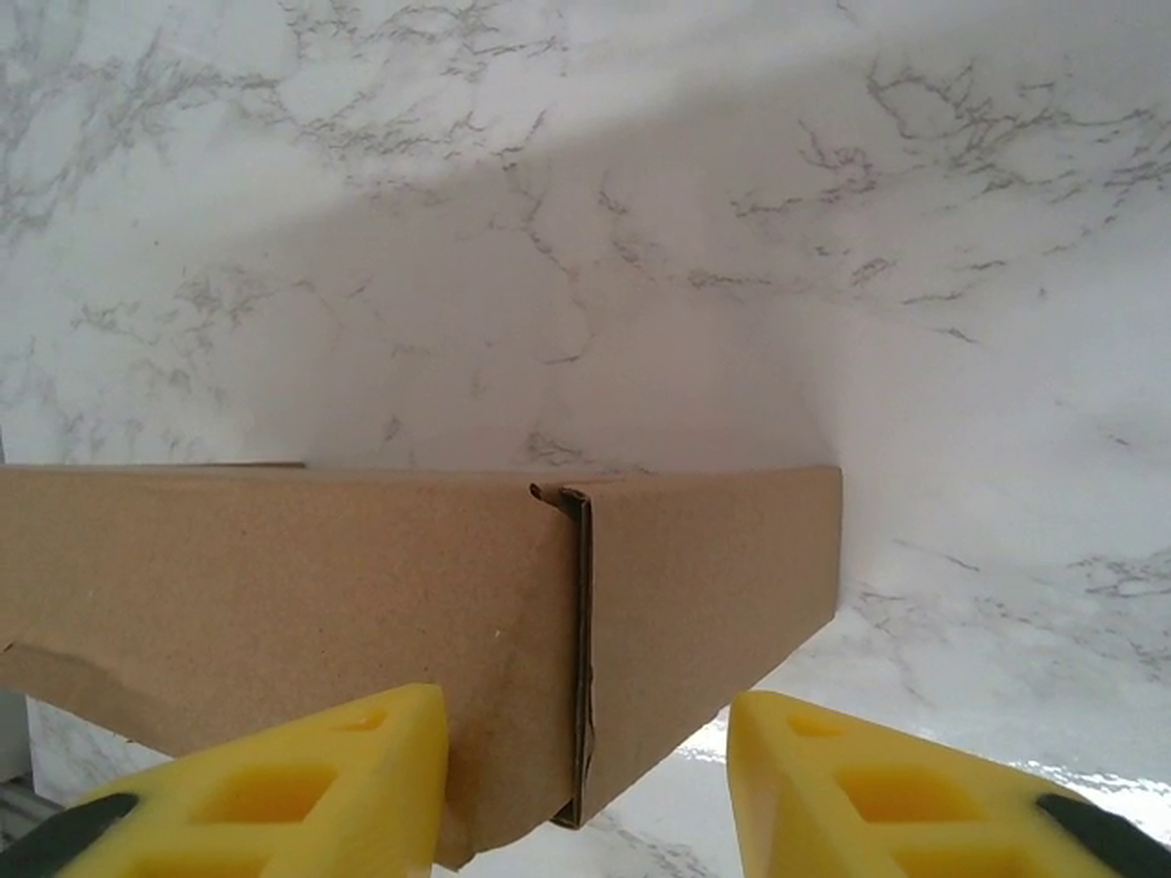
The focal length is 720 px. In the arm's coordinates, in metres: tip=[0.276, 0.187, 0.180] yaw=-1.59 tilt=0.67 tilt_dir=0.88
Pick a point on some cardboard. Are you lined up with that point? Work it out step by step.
Cardboard: at (193, 608)
Where the gripper would land if it went straight down: (864, 541)
Gap right in the picture ≈ -0.105 m
Gap up in the picture ≈ -0.001 m
Picture right, in the arm's axes = (cos(yaw), sin(yaw)) = (cos(-1.59), sin(-1.59)) = (-0.019, -1.000)
Picture up, in the arm's axes = (-sin(yaw), cos(yaw)) = (1.000, -0.019)
Move = gap right * picture right + gap up * picture up = -0.105 * (-0.019, -1.000) + (-0.001) * (1.000, -0.019) = (0.001, 0.105) m
New position = tip + move = (0.276, 0.187) + (0.001, 0.105) = (0.277, 0.292) m
Length of the move = sqrt(0.001^2 + 0.105^2) = 0.105 m
Lined up (within 0.02 m)? 0.105 >= 0.02, so no
